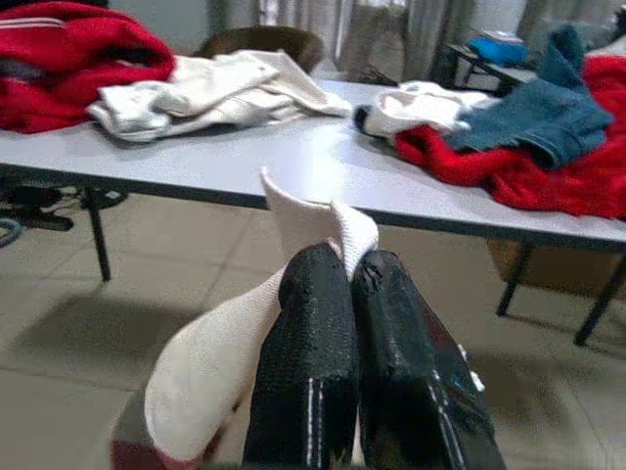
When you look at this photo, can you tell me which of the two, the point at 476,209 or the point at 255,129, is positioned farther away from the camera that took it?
point at 255,129
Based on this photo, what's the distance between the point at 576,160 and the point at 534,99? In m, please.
0.142
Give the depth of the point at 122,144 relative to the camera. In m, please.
0.474
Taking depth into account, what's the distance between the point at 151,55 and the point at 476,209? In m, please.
0.489
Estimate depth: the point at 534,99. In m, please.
0.514
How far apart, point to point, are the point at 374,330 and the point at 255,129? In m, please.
0.547
